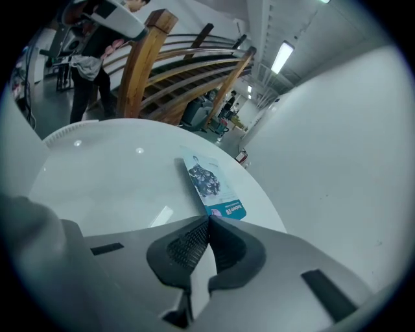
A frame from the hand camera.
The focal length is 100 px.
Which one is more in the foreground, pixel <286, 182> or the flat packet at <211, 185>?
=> flat packet at <211, 185>
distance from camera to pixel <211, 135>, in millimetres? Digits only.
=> 2620
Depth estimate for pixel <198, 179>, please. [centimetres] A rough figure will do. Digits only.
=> 17
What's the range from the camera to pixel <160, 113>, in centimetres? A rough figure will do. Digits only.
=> 115
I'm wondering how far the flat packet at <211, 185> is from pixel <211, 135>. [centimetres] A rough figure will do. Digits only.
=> 260
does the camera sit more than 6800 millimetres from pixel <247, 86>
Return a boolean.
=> false
